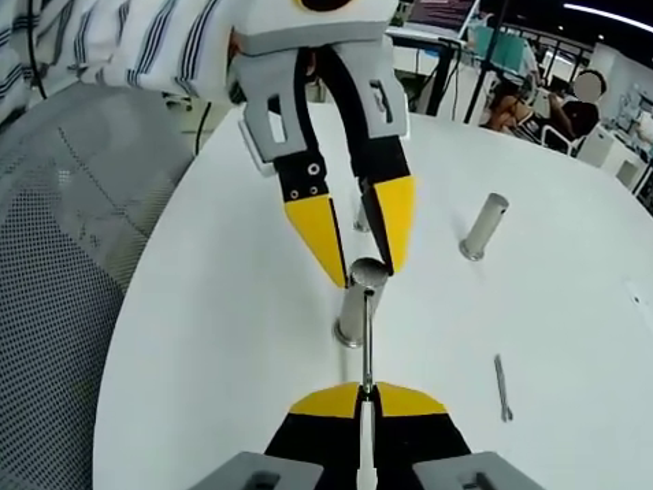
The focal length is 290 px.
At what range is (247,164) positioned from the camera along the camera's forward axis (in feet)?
1.085

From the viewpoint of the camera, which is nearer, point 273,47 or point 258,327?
point 273,47

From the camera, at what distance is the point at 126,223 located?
0.235m

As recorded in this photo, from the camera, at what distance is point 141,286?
0.643 ft

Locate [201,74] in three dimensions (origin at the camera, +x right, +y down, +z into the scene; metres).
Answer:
(-0.084, -0.112, 0.154)

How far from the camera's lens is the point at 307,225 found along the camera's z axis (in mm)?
130

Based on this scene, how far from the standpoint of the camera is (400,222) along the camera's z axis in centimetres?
13.6

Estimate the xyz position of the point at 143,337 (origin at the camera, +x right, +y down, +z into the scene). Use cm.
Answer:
(-13.1, 6.2, 16.7)

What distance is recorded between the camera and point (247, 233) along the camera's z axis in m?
0.246

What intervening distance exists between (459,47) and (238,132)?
1.514 ft

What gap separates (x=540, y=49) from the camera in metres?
3.095

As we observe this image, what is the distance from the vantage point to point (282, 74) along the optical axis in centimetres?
12.5

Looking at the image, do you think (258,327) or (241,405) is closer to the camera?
(241,405)

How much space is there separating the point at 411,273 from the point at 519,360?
115 millimetres

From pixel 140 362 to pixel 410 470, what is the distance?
0.589 ft

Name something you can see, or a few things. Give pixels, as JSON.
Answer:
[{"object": "cotter pin", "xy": [367, 341]}, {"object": "metal pin", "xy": [359, 307]}]

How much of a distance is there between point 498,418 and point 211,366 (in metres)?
0.190

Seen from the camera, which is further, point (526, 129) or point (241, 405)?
point (526, 129)
